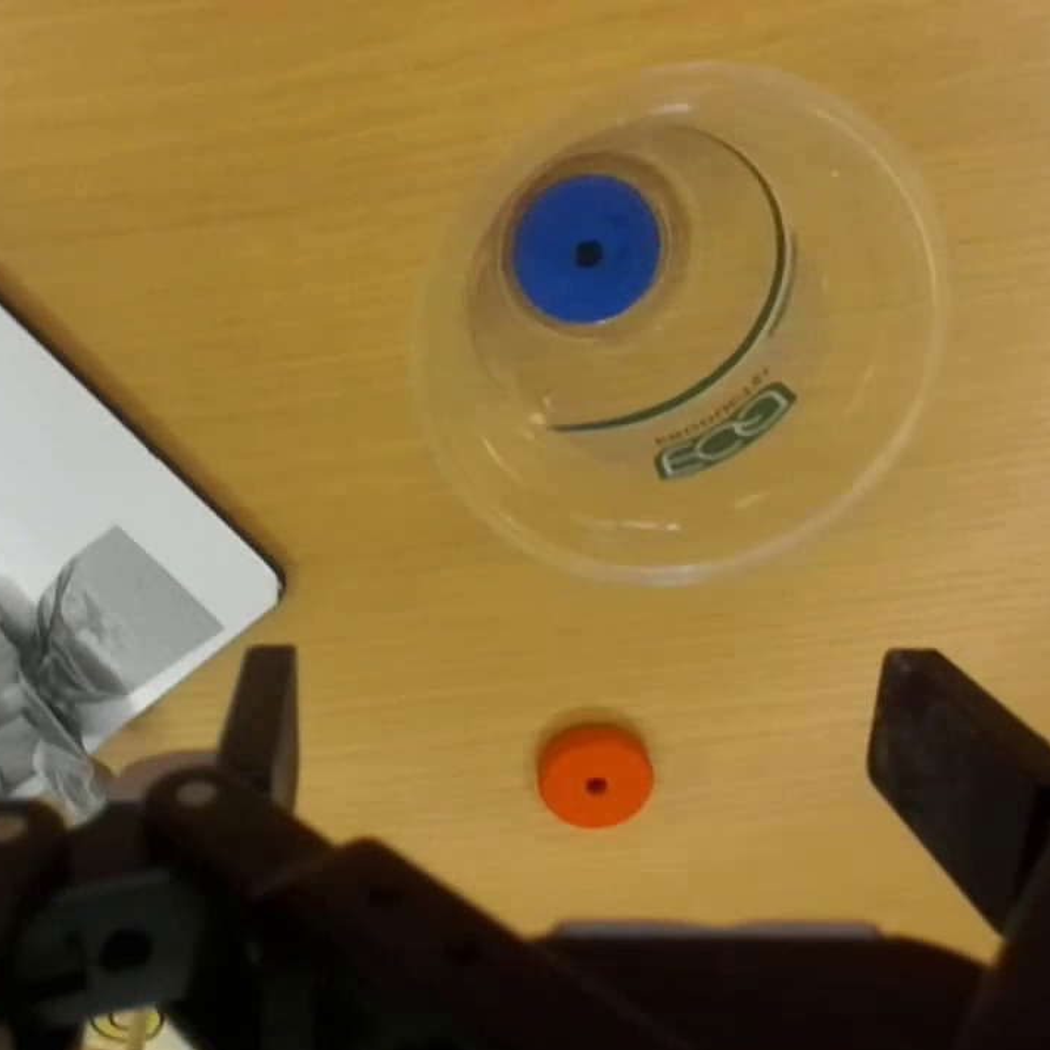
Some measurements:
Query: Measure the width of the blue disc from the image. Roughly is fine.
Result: 39 mm
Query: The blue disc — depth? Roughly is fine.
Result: 287 mm
